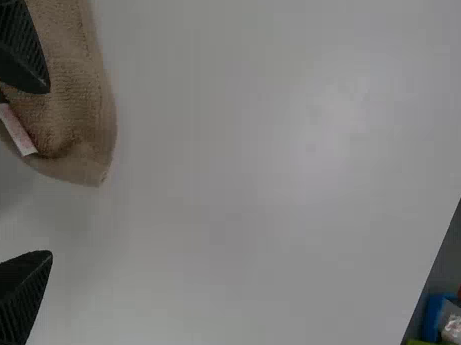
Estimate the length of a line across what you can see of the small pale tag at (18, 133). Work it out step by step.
Real size ≈ 3.0 cm
Edges: (0, 103), (30, 154)
Size in the image = √((30 - 0)² + (154 - 103)²) = 59 px
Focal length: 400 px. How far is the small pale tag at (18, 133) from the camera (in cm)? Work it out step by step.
Depth = focal length · real size / size in the image = 400 · 3.0 / 59 = 20.3 cm
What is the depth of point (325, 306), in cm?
31.1
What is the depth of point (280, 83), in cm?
29.5
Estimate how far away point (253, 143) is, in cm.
28.1
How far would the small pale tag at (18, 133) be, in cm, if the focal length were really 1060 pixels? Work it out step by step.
Depth = focal length · real size / size in the image = 1060 · 3.0 / 59 = 53.9 cm
